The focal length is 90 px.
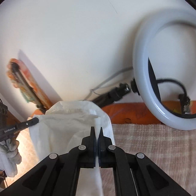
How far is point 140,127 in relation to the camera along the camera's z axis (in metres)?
0.196

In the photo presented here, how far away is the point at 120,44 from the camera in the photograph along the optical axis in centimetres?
15.9

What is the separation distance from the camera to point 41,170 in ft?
0.139

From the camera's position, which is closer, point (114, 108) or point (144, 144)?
point (144, 144)

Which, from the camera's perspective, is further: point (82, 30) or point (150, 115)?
point (150, 115)

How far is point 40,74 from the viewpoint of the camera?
28.6 cm

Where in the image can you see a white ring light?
(145,90)

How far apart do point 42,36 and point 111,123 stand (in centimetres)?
30.2

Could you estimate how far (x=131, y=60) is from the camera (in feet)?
0.575

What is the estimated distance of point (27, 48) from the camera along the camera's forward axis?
0.681ft

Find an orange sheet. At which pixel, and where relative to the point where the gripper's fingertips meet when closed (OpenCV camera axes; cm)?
[138, 113], offset (11.2, -0.6, 10.3)

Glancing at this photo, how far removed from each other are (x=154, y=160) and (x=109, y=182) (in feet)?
0.326

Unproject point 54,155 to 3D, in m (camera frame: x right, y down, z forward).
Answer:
(-0.036, 0.047, 0.060)

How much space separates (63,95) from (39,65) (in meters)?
0.143

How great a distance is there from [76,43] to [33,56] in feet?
0.565

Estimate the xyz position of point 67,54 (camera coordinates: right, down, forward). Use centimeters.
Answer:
(-7.4, -11.1, 20.6)

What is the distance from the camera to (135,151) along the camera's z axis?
160 millimetres

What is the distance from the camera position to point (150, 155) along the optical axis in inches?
5.49

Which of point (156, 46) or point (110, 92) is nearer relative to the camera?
point (156, 46)
